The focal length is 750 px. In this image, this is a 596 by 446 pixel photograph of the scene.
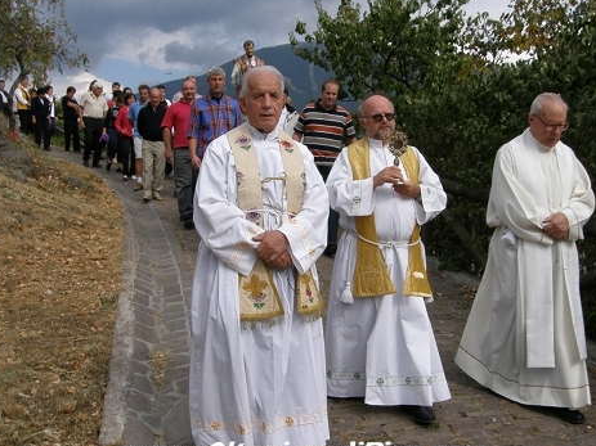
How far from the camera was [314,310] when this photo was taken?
14.1ft

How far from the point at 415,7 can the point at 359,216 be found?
19.8 ft

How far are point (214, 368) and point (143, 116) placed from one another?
9672 mm

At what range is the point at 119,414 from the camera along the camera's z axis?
4.64 meters

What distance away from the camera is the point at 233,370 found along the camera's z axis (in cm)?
402

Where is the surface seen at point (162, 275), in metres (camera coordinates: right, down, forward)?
(-1.49, 0.58, 8.38)

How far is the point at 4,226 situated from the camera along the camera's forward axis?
8901 millimetres

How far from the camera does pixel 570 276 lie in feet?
16.8

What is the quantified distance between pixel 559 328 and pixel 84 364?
3.29 metres

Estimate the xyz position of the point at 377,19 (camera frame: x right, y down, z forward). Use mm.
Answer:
(1089, -2776, 10207)

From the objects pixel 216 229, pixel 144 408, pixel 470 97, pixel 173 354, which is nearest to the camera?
pixel 216 229

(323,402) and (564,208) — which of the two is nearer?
(323,402)

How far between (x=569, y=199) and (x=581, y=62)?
5.12 ft

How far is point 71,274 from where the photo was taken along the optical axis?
778 centimetres

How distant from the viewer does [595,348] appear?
6169mm

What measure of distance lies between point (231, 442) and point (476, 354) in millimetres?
2225

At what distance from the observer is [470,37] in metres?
10.7

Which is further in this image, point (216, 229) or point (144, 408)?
point (144, 408)

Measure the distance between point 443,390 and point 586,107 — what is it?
257cm

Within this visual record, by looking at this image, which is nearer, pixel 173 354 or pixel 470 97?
pixel 173 354

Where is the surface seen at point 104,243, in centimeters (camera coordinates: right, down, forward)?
(-236, 25, 926)

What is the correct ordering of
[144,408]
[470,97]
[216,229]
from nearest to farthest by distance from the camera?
[216,229] → [144,408] → [470,97]

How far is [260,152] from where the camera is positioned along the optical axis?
4.34m
